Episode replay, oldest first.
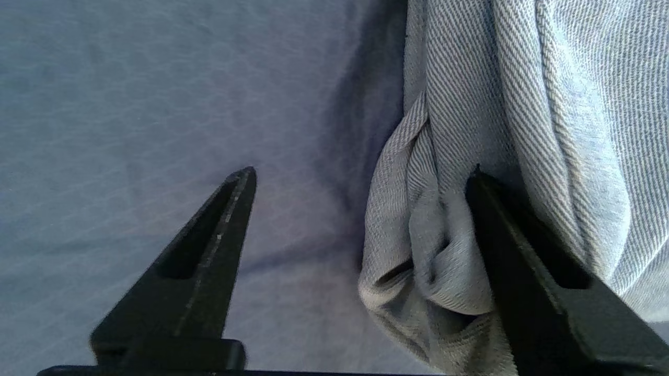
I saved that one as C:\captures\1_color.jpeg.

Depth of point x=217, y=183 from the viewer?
5.2 inches
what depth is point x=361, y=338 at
6.4 inches
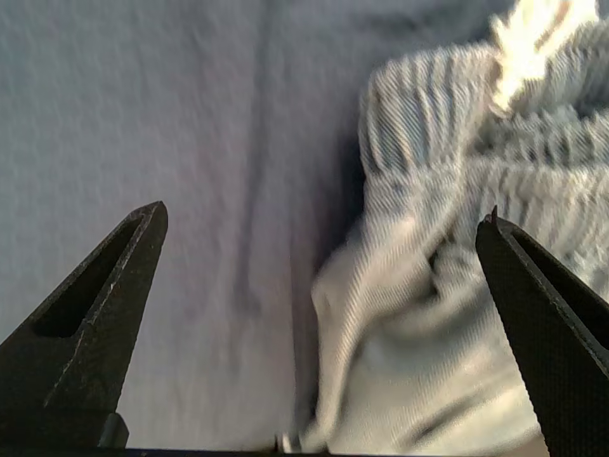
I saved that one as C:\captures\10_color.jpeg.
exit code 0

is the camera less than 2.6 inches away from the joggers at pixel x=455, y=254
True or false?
false
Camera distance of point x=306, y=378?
8.0 inches
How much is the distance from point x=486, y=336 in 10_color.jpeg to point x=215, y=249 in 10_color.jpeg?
4.4 inches
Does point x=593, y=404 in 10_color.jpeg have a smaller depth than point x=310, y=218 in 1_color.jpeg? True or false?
true
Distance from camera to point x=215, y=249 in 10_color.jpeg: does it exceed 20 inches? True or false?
false
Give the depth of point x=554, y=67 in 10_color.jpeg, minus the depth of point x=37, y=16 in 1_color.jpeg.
2.6 inches
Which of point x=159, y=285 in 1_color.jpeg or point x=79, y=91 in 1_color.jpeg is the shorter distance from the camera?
point x=159, y=285 in 1_color.jpeg
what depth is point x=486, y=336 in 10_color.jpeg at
6.4 inches
